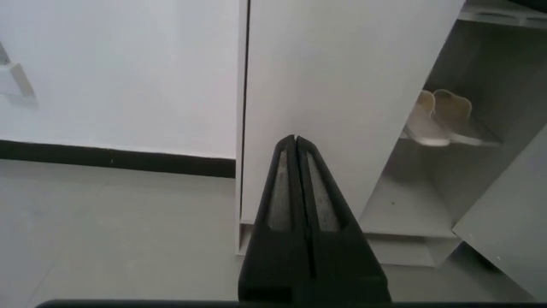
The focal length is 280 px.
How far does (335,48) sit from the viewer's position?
0.329m

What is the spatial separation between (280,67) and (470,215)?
1.594 feet

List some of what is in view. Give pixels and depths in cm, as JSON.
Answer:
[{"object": "shelf", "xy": [479, 137], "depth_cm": 48.4}]

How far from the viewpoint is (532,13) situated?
37.2 centimetres

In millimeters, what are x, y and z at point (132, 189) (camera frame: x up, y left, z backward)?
(-89, 378, -756)

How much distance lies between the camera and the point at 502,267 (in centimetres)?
54.0

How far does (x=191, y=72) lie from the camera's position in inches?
24.67

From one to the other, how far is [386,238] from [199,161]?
533mm

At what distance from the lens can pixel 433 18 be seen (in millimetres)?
311

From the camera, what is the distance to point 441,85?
0.638 meters

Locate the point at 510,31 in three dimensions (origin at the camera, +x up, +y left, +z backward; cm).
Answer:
(22.8, -43.5, -50.8)

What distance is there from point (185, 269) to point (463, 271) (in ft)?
2.195

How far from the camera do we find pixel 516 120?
1.570ft

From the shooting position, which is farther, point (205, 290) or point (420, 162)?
point (420, 162)

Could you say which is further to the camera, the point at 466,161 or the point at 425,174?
the point at 425,174

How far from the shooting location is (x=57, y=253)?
619 mm

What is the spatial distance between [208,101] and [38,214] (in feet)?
1.651
